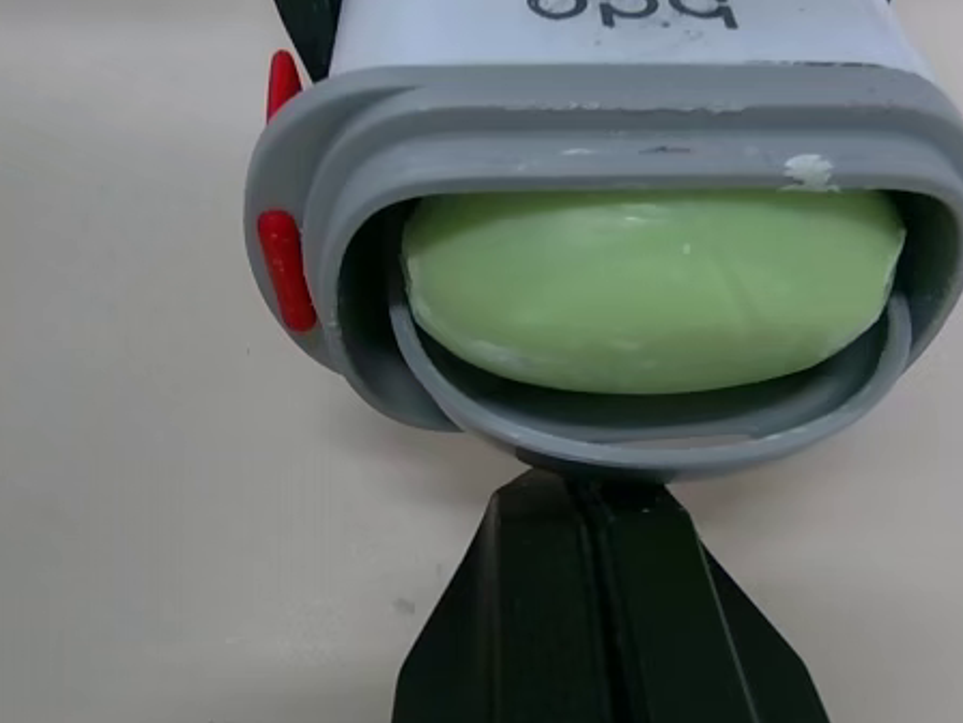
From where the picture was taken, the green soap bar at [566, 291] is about 0.07m away.
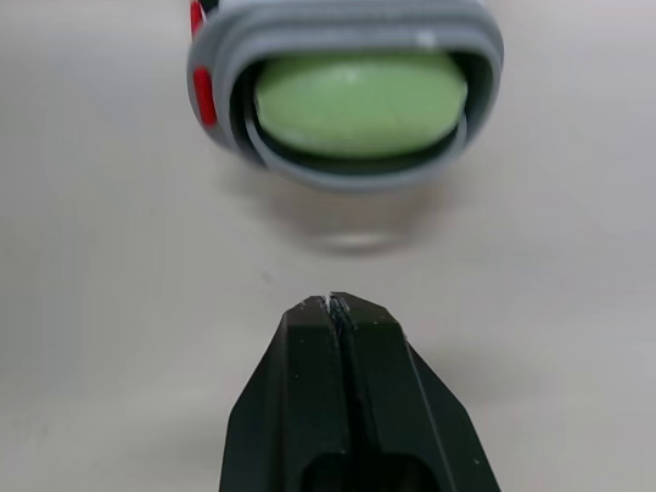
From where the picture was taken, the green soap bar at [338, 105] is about 0.09m away.
